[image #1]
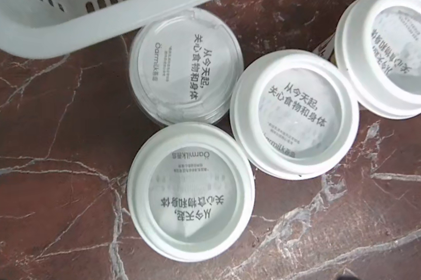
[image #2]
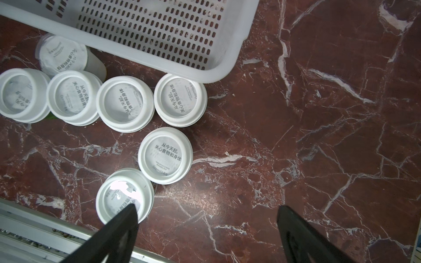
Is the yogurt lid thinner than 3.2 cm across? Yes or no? no
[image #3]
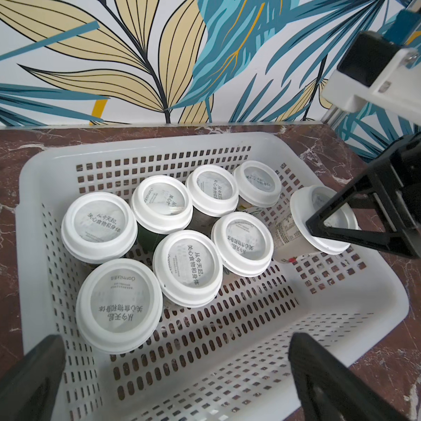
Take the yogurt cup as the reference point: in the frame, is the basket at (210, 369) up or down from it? down
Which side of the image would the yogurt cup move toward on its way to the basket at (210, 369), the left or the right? right
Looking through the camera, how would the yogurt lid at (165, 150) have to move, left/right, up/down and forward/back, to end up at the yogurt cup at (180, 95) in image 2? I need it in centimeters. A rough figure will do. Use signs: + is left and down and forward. [-2, -7, 0]
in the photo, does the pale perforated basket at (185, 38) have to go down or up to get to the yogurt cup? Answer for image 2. down
